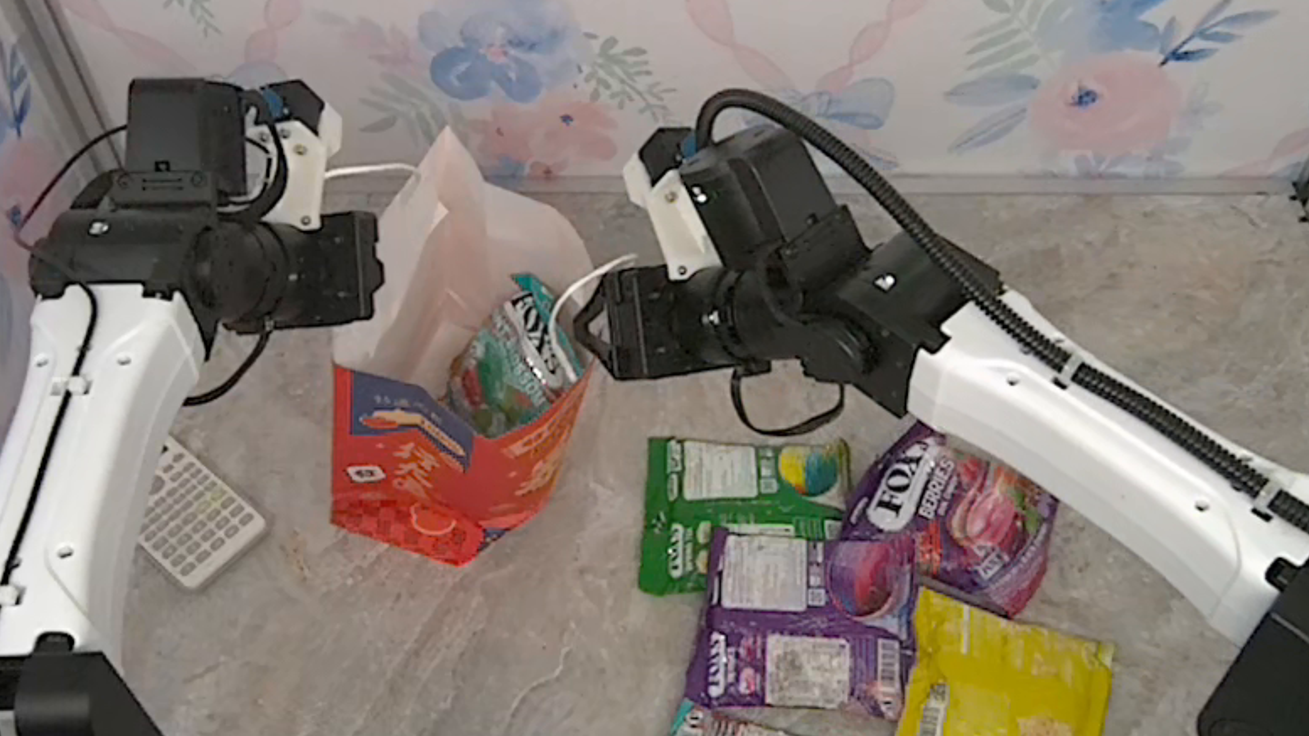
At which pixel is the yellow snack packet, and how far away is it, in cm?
(976, 674), 88.2 cm
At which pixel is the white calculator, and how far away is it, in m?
(197, 522), 0.980 m
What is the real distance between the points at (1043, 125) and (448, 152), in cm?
61.9
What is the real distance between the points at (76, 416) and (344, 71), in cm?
71.1
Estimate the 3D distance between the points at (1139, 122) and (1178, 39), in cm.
10.0
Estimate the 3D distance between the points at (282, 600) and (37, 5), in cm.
55.0
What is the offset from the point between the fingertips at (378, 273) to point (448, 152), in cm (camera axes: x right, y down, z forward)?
3.9, -8.8, 5.2
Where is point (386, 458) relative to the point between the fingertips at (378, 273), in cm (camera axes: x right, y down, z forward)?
-0.3, 12.9, 4.0
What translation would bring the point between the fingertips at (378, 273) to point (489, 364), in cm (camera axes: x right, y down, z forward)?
6.0, 6.6, 11.6
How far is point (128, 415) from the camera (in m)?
0.52
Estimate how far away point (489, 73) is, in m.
1.17
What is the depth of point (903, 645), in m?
0.91
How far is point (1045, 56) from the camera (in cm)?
116.2
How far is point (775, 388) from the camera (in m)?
1.09
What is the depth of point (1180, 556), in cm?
52.3
